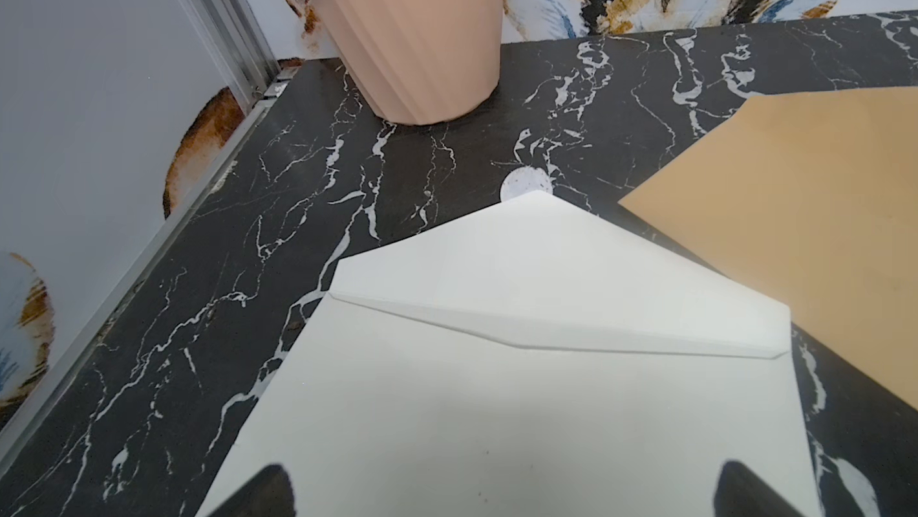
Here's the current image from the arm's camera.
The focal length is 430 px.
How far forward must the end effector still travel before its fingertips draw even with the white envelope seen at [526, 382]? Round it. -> around 8 cm
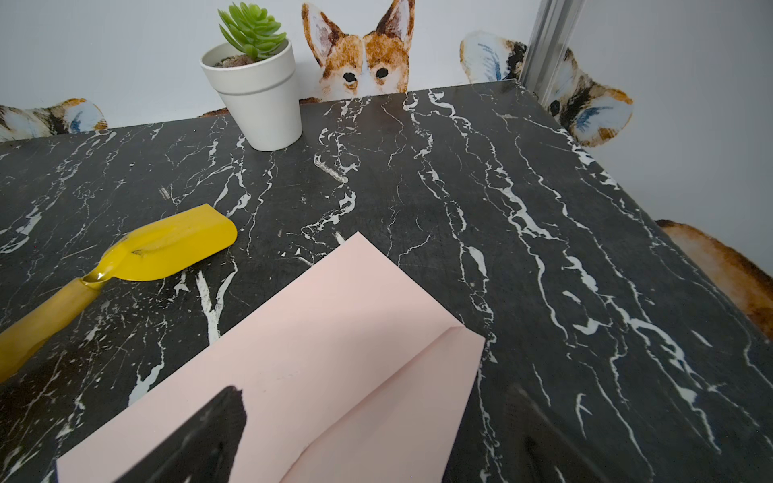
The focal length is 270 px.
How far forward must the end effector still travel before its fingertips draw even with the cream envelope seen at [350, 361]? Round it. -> around 6 cm
